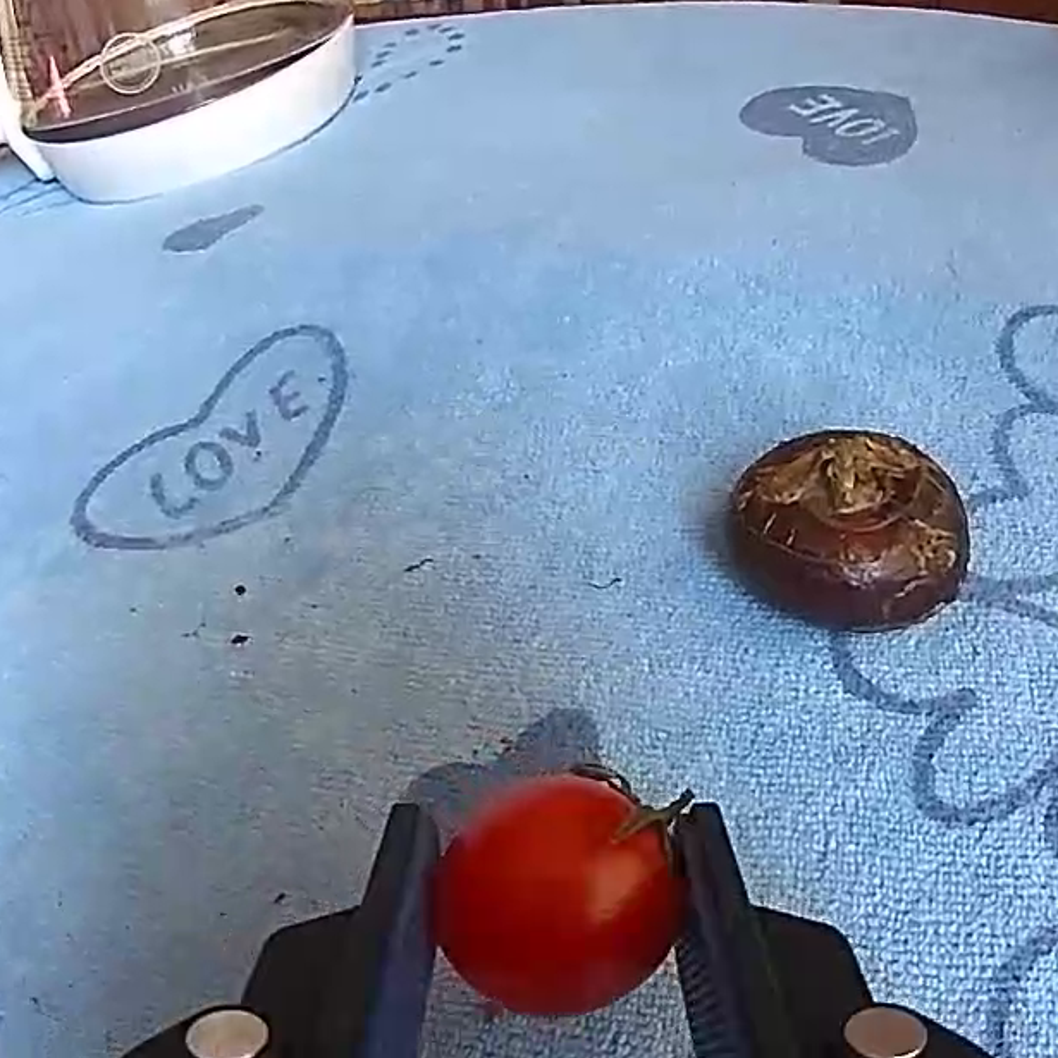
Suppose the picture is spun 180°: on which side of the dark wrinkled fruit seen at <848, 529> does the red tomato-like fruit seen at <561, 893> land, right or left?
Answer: right
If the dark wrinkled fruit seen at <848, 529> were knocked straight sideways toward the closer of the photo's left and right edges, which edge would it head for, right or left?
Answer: right
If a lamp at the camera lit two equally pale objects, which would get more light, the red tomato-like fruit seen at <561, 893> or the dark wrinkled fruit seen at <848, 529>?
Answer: the red tomato-like fruit
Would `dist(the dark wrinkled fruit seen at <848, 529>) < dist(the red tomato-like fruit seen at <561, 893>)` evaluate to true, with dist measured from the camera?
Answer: no
